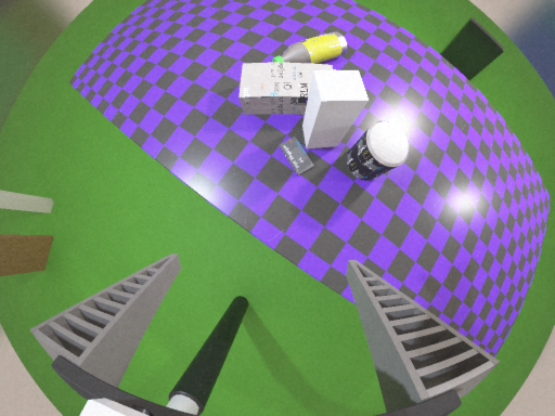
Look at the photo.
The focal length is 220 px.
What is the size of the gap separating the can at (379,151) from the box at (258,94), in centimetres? 7.7
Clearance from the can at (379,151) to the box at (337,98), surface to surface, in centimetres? 2.3
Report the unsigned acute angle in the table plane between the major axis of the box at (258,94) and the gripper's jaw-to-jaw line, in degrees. 1
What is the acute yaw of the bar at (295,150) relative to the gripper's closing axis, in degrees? 58
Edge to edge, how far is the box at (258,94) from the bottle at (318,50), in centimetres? 1.3
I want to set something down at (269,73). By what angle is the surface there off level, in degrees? 0
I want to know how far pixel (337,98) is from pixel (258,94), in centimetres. 16.4
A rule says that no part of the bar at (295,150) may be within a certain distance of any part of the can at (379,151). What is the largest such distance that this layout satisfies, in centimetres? 6.4
